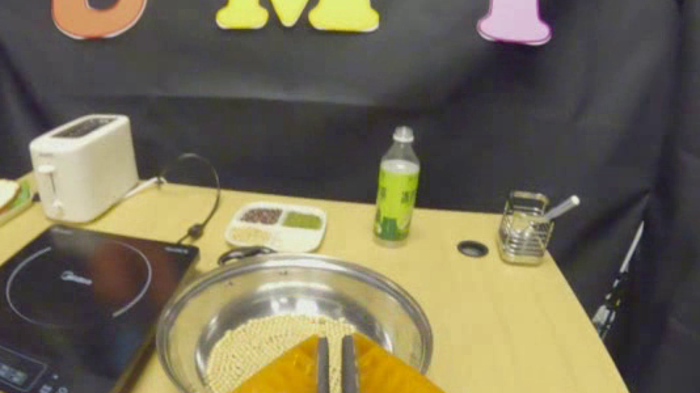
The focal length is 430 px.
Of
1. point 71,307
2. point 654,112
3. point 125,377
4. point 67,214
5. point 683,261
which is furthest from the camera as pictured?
point 654,112

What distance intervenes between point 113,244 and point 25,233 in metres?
0.21

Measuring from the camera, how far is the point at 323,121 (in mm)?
909

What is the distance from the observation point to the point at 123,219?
68.0cm

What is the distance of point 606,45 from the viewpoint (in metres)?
0.80

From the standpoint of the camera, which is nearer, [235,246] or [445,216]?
[235,246]

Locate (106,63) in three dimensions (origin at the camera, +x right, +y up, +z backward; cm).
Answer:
(-56.0, 34.5, -81.0)

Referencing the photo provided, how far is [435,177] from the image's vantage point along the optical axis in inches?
37.45

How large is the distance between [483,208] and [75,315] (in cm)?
87.1

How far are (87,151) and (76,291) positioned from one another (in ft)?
1.03

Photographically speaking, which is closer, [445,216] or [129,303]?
[129,303]

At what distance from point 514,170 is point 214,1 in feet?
2.67

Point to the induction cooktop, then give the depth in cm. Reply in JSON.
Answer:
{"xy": [63, 317], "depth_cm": 35.9}

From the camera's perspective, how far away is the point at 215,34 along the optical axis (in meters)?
0.83

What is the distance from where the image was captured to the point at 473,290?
59.4 cm

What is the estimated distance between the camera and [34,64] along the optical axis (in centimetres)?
75.5

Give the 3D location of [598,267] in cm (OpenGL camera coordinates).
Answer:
(69.5, -23.3, -101.8)

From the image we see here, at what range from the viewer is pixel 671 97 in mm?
783
